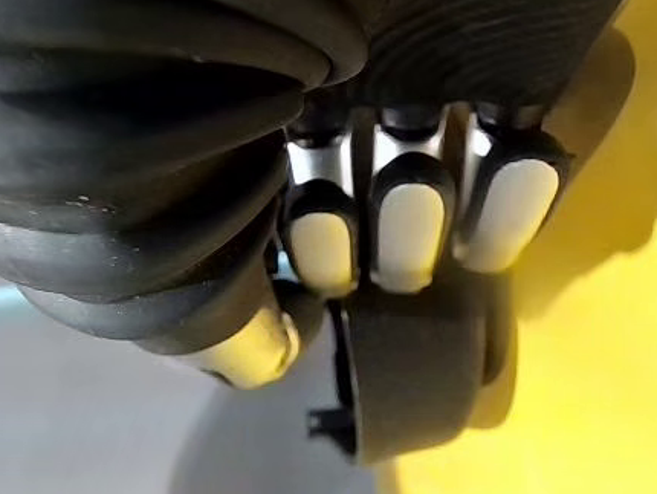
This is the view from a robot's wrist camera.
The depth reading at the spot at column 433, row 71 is 8.2cm.
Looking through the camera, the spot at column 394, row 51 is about 7.7cm away.
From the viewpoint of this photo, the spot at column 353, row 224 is 10.1cm away.
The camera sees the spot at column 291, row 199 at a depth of 9.8cm.
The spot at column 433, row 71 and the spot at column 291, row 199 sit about 3.6cm from each other.
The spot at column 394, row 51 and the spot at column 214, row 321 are 5.1cm apart.
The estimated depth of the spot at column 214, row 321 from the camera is 6.7cm.
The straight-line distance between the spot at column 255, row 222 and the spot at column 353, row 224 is 3.7cm.
